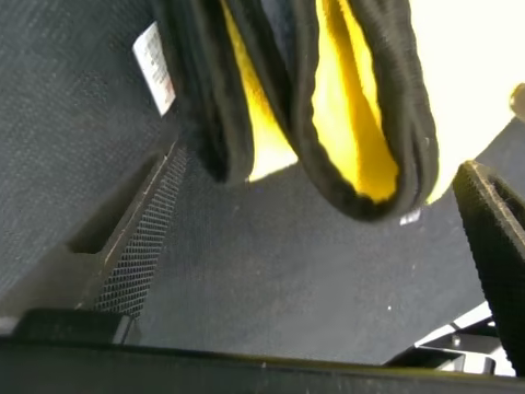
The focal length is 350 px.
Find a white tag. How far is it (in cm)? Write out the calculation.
Position in the image: (155, 66)
Edge pixels: (143, 32), (164, 114)
Size in the image = sqrt((164 - 143)^2 + (114 - 32)^2) = 85 px
True size ≈ 2.6 cm
Distance = focal length * true size / size in the image = 350 * 2.6 / 85 = 10.7 cm
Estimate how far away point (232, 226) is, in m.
0.163
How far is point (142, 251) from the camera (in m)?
0.099
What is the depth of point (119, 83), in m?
0.116
